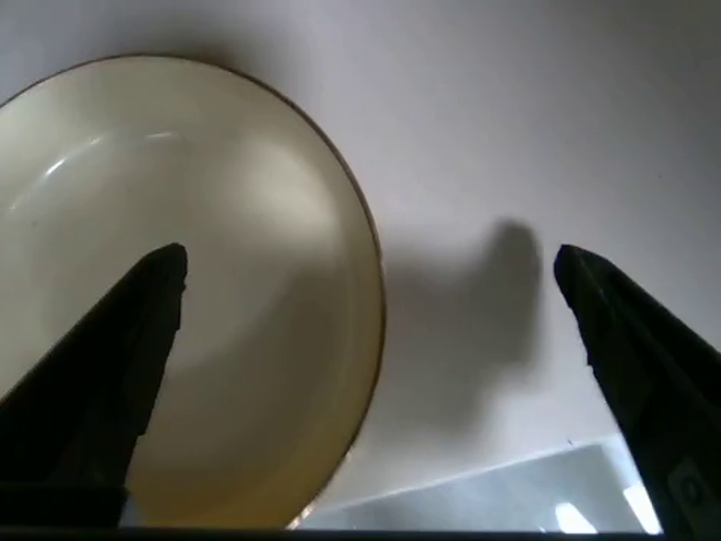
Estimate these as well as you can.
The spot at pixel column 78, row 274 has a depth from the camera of 6.7 in.
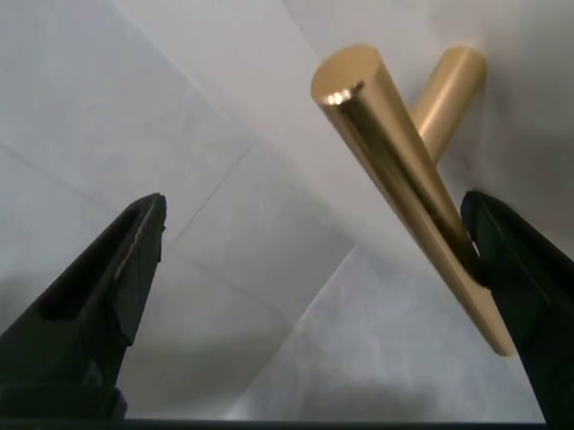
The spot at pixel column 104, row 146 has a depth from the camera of 19.5 in.
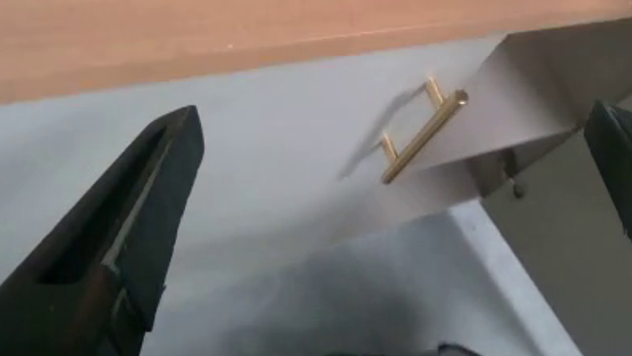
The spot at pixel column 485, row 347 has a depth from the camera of 41.0 in.
